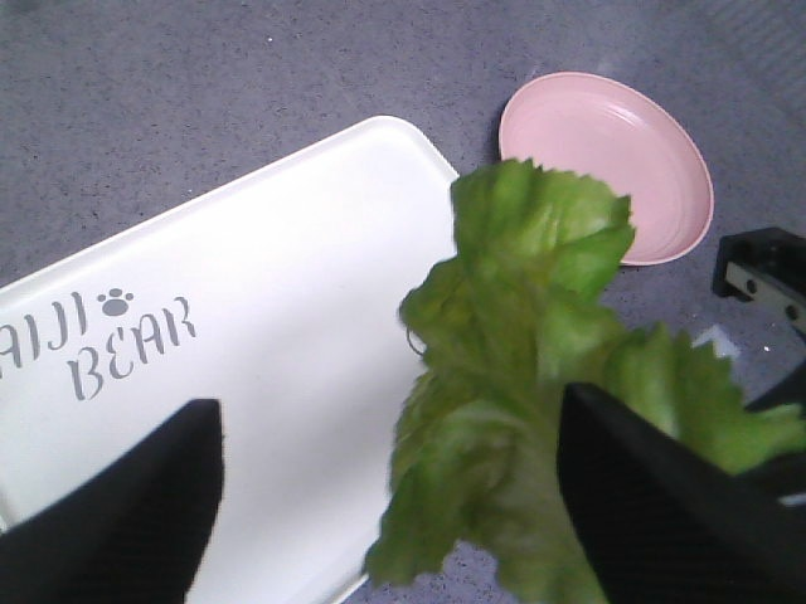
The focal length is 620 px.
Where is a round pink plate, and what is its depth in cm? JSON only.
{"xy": [581, 122], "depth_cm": 57.0}
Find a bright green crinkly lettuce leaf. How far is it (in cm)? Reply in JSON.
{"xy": [508, 317], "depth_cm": 13.7}
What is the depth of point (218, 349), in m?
0.406
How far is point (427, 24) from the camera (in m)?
0.598
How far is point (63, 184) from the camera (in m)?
0.438
